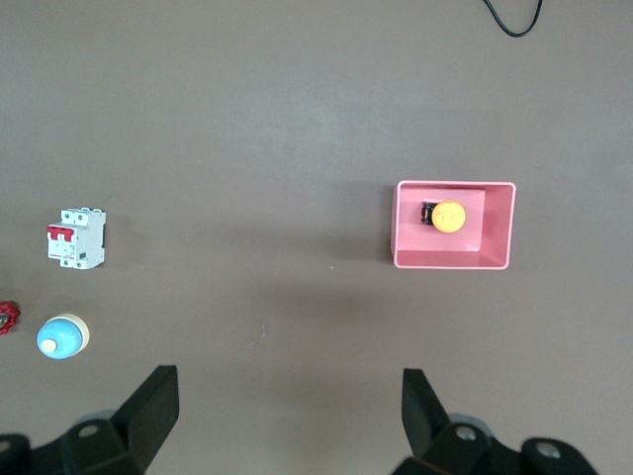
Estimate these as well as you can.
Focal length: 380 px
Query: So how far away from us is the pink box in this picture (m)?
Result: 0.542 meters.
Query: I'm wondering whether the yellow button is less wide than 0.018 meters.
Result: Nope.
